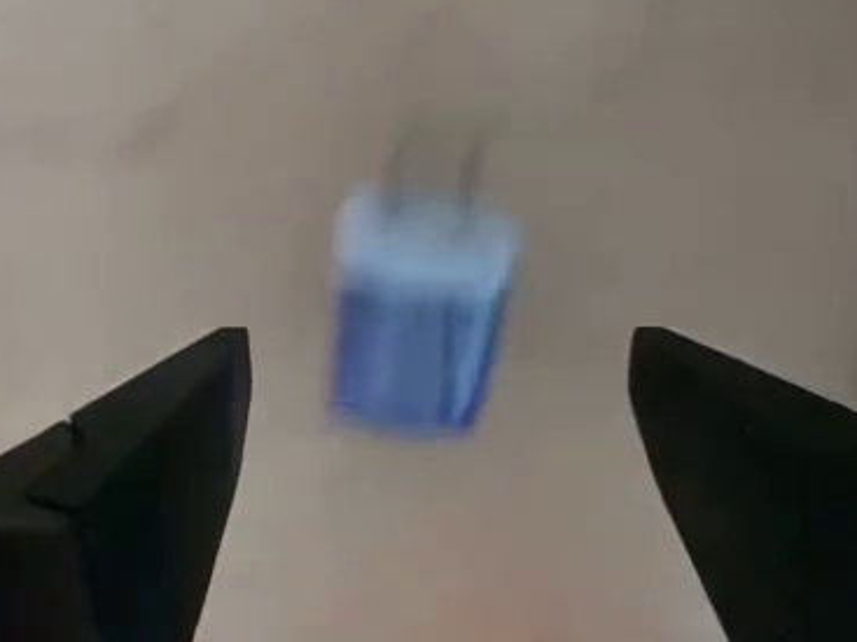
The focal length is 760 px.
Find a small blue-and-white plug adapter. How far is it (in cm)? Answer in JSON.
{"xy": [423, 311], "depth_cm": 12.4}
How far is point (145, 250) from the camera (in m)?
0.150
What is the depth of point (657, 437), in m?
0.098
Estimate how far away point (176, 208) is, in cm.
14.8
